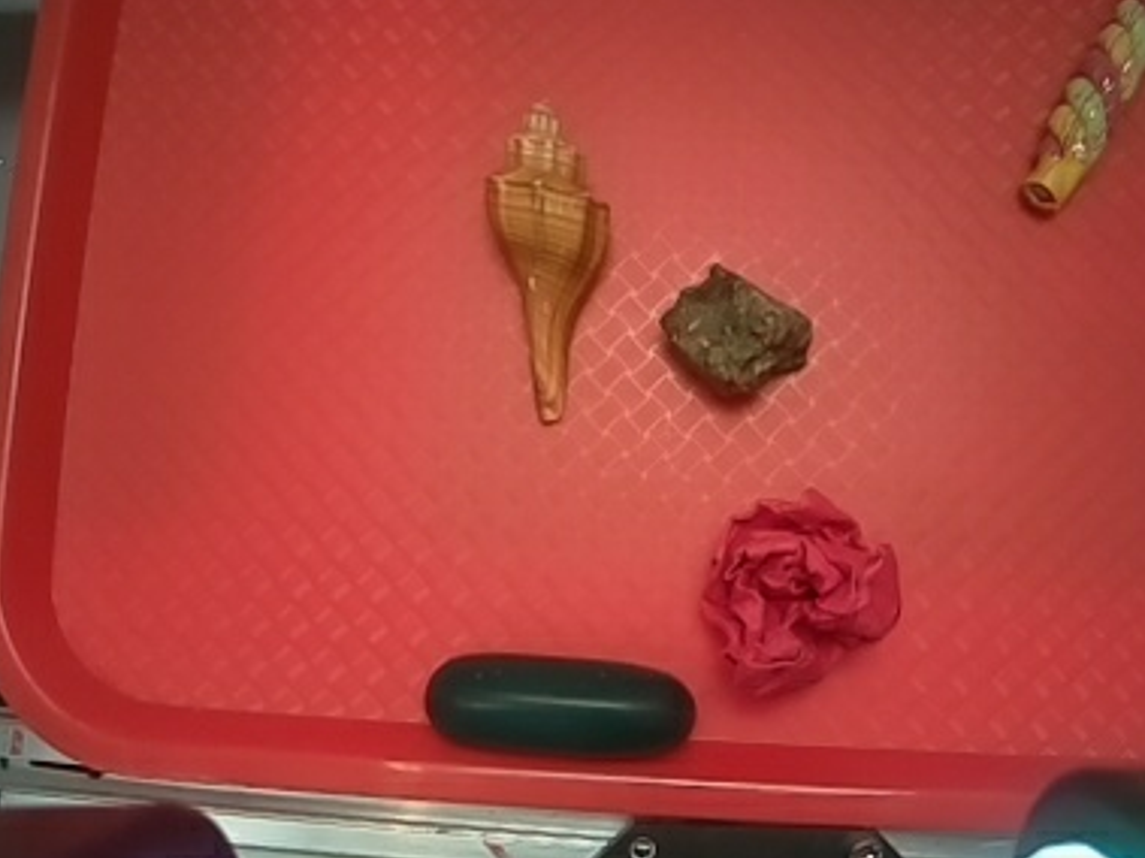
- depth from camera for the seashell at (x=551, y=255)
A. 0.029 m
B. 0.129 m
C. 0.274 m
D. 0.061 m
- C
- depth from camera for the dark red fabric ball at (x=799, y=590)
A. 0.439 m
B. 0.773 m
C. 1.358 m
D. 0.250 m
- D
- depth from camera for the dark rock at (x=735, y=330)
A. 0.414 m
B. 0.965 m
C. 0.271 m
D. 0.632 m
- C
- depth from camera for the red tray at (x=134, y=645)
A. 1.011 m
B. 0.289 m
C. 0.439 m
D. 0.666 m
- B
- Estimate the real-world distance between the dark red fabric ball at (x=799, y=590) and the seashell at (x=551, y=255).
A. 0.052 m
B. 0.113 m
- B
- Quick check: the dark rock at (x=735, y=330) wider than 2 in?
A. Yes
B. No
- B
